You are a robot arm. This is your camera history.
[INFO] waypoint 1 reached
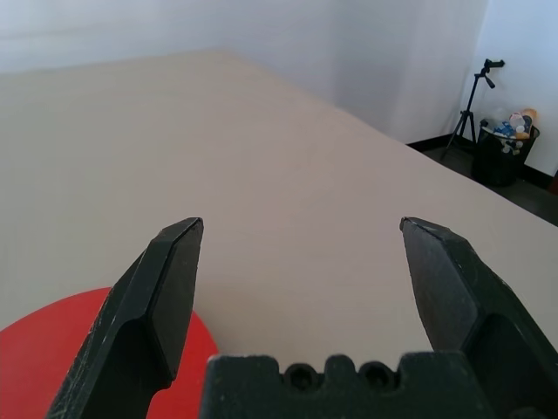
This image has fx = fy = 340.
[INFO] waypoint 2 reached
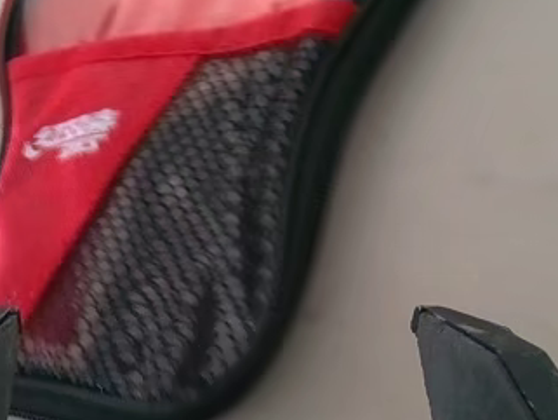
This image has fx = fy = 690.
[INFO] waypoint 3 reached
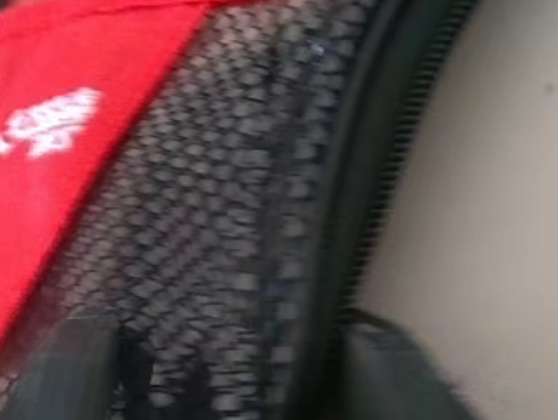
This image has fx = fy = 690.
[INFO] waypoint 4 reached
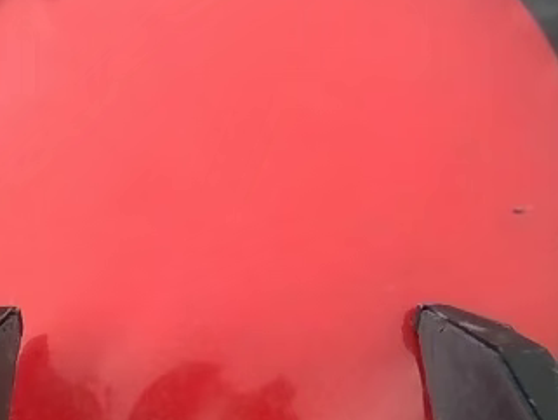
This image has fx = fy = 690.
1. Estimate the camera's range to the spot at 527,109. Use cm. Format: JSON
{"answer_cm": 14.2}
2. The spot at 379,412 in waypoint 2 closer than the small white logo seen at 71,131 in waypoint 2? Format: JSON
{"answer": true}
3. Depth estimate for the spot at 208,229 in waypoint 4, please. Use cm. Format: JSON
{"answer_cm": 13.4}
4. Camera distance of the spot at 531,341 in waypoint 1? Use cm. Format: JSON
{"answer_cm": 6.7}
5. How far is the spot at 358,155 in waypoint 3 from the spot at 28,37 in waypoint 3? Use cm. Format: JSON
{"answer_cm": 9.3}
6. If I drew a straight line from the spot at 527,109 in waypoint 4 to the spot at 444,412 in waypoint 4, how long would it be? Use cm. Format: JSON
{"answer_cm": 6.3}
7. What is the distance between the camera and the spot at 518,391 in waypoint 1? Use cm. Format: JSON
{"answer_cm": 6.8}
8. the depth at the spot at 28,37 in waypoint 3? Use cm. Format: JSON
{"answer_cm": 15.8}
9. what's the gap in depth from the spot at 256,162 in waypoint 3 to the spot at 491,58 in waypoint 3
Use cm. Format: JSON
{"answer_cm": 2.5}
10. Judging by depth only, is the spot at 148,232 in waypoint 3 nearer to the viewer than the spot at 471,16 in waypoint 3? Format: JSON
{"answer": true}
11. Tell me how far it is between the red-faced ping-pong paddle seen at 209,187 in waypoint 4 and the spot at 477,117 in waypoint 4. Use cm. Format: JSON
{"answer_cm": 5.3}
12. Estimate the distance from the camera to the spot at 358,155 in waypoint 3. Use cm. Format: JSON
{"answer_cm": 10.7}
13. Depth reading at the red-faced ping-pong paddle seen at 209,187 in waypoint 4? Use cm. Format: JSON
{"answer_cm": 13.7}
